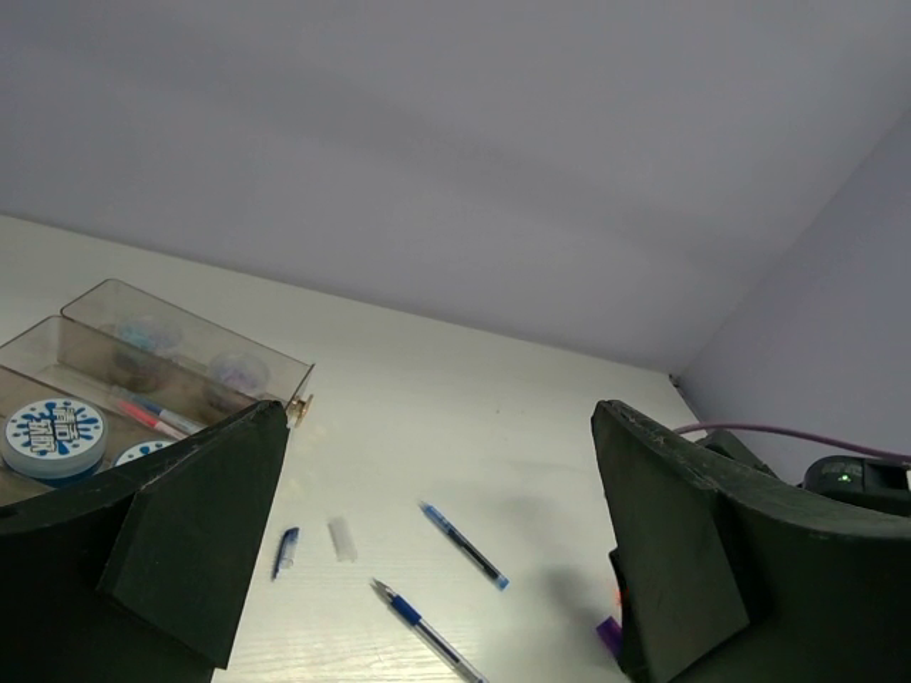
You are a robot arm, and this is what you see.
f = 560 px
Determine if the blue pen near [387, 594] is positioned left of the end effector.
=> Yes.
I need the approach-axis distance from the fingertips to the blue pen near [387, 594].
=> Approximately 0.060 meters.
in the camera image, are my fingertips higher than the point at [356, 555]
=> Yes.
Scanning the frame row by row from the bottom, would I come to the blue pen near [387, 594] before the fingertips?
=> Yes.
